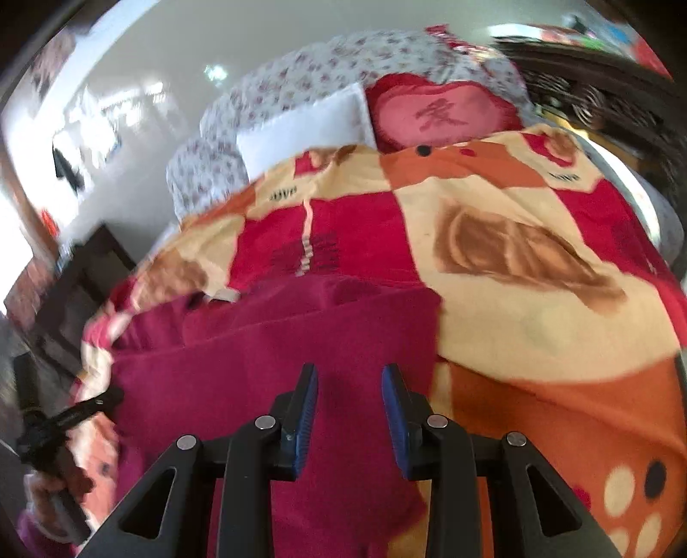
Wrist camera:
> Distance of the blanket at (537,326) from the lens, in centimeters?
15.6 centimeters
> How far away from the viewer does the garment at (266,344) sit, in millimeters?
177 millimeters
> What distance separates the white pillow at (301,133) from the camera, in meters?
0.591 meters
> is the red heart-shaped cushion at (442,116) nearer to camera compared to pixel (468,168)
No
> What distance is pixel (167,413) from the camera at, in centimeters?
18.4 centimeters
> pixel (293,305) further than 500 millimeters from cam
No
